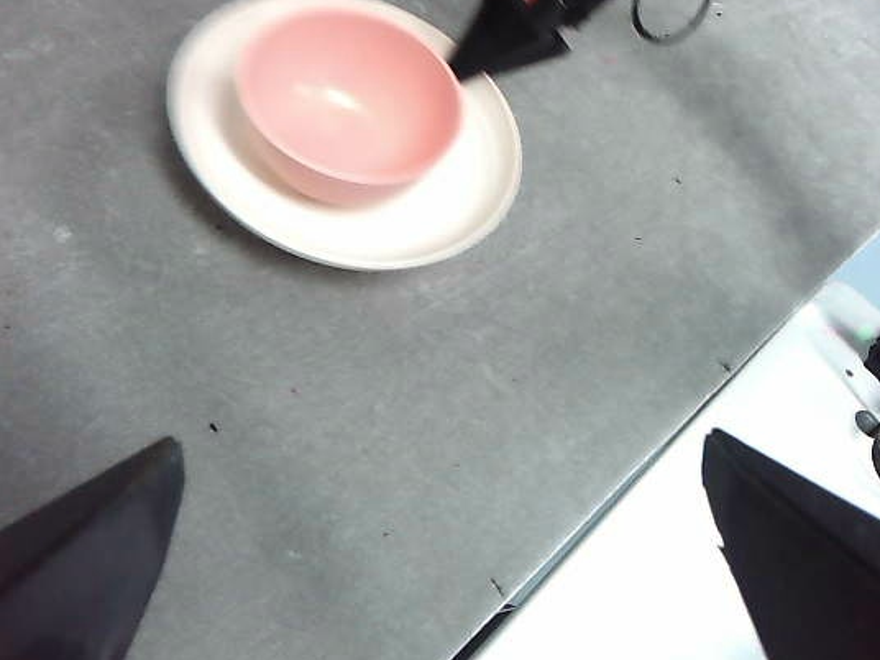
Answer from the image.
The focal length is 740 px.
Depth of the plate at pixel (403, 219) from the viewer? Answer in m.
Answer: approx. 0.460 m
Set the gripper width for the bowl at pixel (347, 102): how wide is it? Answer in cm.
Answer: approx. 12.7 cm
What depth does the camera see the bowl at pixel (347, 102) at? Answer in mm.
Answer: approx. 486 mm
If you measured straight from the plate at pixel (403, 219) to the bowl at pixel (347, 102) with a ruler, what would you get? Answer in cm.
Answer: approx. 9.0 cm
